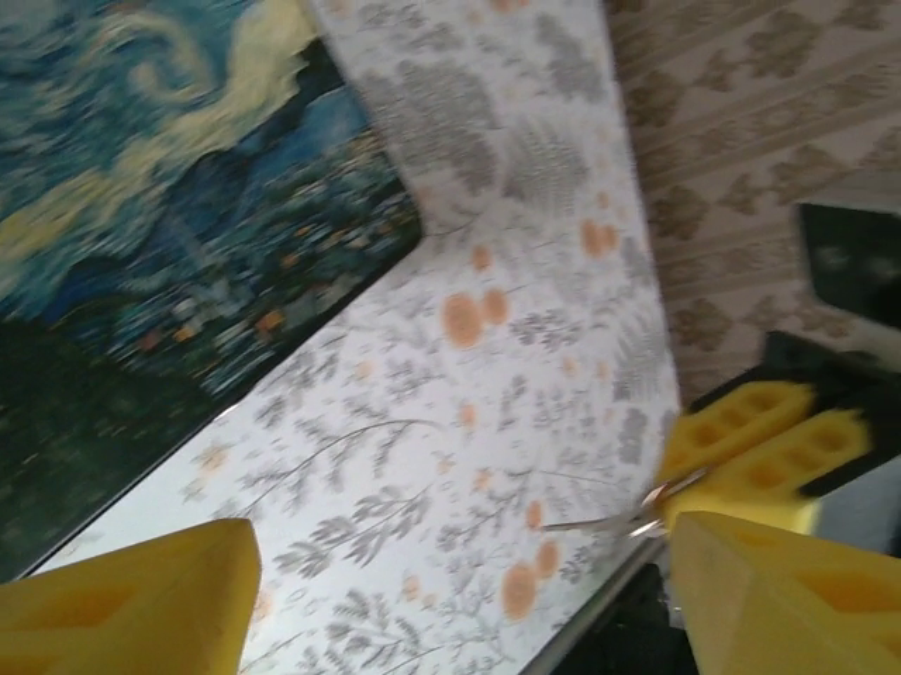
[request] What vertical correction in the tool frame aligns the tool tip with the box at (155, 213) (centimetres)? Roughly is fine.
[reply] up by 3
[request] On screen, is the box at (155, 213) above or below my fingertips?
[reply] above
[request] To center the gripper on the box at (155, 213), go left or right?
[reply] left
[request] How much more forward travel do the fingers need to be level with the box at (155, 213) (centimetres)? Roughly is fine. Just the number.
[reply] 10
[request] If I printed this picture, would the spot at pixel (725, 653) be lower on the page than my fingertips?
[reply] yes
